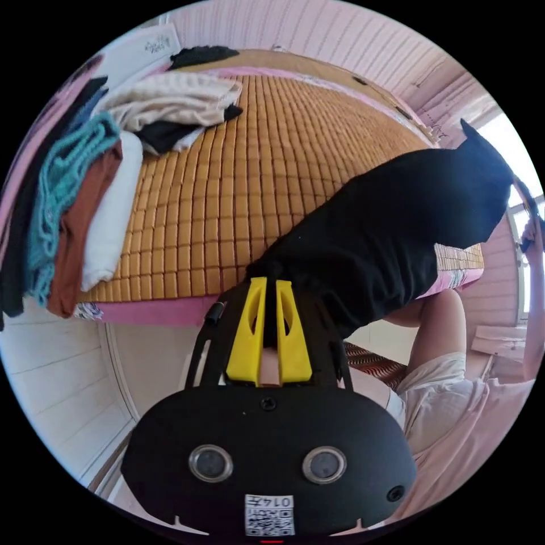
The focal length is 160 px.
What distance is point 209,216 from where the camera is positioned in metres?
0.256

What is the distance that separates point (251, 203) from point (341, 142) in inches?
14.08

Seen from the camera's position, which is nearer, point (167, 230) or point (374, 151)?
point (167, 230)

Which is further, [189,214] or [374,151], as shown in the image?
[374,151]

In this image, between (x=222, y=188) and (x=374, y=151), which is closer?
(x=222, y=188)

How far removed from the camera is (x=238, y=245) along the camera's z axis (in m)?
0.260

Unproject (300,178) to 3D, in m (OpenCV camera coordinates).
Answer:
(0.052, -0.209, 0.295)

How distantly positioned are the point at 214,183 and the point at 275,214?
0.134 metres

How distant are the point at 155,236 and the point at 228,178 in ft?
0.576

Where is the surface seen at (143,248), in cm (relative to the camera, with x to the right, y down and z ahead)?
(-24.2, -5.3, 23.2)

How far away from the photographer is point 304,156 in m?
0.302

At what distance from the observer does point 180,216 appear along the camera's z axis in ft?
0.813

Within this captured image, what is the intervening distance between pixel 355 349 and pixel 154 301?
2.317 ft

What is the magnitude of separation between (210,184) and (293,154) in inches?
7.83

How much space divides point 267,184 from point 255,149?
108mm

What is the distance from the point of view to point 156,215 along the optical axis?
0.241 meters

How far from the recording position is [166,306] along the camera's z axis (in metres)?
0.240

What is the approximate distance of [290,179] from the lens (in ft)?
0.949

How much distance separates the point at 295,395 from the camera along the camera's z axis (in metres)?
0.048

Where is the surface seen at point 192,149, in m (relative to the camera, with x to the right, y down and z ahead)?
(-0.188, -0.291, 0.260)

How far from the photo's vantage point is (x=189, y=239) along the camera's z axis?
0.248m
